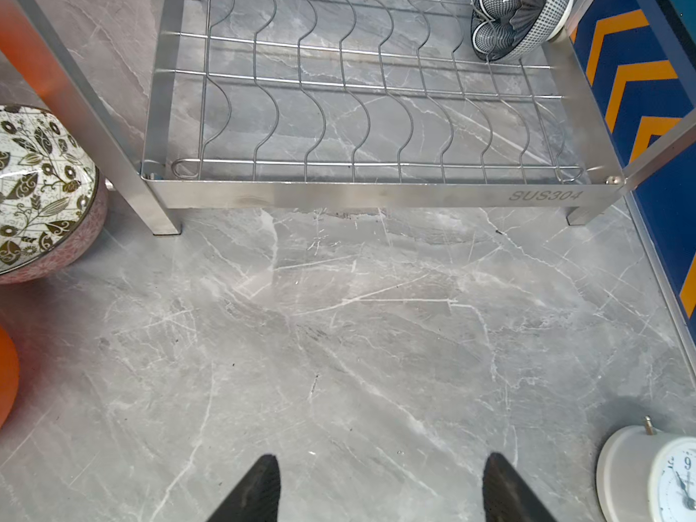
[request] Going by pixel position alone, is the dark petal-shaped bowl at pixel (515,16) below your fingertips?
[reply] No.
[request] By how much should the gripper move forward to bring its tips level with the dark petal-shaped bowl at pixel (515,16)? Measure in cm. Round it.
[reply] 39 centimetres more.
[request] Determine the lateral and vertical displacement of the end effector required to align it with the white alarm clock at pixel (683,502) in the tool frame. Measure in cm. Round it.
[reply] Go 20 centimetres right and 14 centimetres down.
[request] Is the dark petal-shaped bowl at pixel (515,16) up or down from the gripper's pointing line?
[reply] It's up in the gripper's frame.
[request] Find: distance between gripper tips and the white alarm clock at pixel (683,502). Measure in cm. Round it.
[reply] roughly 26 centimetres
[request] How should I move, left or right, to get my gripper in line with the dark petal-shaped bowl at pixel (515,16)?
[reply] Right, judging by the image.
